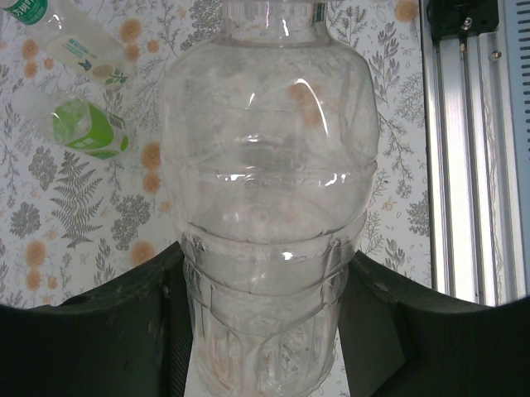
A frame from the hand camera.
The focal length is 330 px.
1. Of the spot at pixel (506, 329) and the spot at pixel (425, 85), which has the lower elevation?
The spot at pixel (425, 85)
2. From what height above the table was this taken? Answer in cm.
Roughly 41.5 cm
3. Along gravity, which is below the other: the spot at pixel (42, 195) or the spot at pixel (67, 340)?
The spot at pixel (42, 195)
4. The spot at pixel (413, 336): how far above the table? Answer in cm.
Roughly 34.1 cm
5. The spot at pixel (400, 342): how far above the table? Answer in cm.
Roughly 33.6 cm
